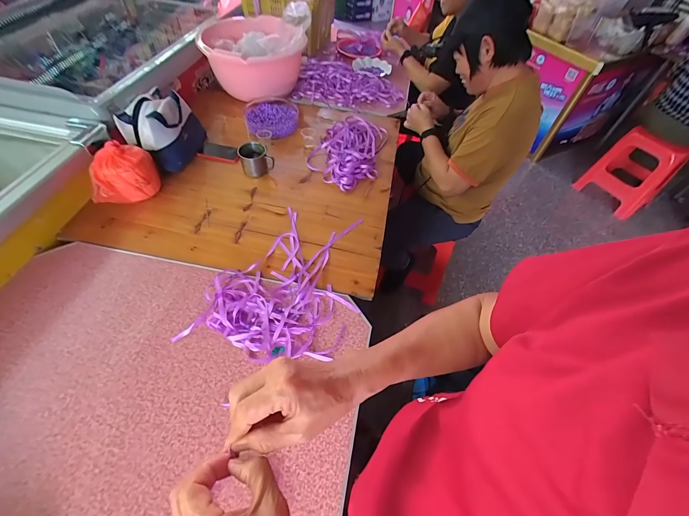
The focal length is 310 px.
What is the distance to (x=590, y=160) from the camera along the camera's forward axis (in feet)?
6.712

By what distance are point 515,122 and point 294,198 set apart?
0.639 m

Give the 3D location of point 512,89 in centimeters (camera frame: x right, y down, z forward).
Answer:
(45.8, -46.0, 85.3)

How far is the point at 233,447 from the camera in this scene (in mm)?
282

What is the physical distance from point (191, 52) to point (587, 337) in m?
1.416

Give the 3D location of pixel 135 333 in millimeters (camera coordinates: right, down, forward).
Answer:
(-446, 160, 666)

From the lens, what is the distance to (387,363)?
333mm

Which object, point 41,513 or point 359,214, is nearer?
point 41,513

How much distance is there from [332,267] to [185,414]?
43.7cm

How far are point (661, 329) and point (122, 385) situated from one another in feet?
2.543

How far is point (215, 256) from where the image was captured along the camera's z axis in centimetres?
80.7

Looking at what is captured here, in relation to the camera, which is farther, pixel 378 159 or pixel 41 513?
pixel 378 159

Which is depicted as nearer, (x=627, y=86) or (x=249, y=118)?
(x=249, y=118)

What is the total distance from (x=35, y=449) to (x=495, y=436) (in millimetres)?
738

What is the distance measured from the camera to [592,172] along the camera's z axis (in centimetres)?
174.5

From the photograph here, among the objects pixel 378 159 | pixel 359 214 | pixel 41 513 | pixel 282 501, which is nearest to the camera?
pixel 282 501

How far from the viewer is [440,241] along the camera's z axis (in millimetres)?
1196

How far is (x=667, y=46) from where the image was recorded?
1.518 metres

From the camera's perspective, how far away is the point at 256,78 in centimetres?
113.2

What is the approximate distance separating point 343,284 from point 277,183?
0.434 m

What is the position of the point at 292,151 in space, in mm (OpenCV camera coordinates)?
(-175, -362, 1063)

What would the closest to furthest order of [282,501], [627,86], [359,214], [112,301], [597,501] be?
[597,501], [282,501], [112,301], [359,214], [627,86]

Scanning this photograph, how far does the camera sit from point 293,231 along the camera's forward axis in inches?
33.70
